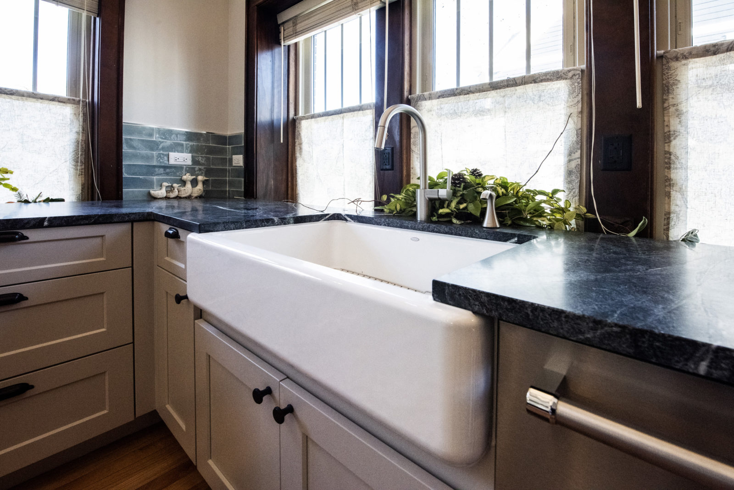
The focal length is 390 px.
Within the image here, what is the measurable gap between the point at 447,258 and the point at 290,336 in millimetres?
613

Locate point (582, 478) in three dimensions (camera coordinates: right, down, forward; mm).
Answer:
(224, 242, 403)

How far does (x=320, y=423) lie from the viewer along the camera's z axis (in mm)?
716

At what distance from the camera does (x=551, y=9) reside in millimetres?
1341

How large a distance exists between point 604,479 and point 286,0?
8.22 feet

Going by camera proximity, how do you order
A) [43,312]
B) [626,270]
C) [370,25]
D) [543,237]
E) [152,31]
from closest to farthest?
[626,270] < [543,237] < [43,312] < [370,25] < [152,31]

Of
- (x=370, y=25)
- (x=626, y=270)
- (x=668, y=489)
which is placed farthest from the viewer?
(x=370, y=25)

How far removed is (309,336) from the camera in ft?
2.08

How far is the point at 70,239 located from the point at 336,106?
1.38m

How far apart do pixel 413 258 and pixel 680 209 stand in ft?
2.51

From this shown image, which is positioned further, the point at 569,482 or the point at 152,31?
the point at 152,31

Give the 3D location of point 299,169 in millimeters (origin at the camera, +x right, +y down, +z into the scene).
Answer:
(-403, -450, 2320)

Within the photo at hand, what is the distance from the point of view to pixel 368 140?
191 centimetres

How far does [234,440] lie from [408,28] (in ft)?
5.49

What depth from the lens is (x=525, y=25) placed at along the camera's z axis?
140 cm

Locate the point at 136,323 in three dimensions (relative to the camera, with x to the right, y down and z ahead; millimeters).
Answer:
(-881, 301, 1488)

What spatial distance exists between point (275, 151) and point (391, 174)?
0.95m

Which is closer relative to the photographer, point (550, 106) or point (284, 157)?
point (550, 106)

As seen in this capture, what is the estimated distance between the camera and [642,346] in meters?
0.34

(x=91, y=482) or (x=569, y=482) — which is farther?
(x=91, y=482)

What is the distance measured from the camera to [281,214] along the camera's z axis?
142cm

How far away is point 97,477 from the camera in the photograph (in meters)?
1.36

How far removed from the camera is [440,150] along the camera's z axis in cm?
160
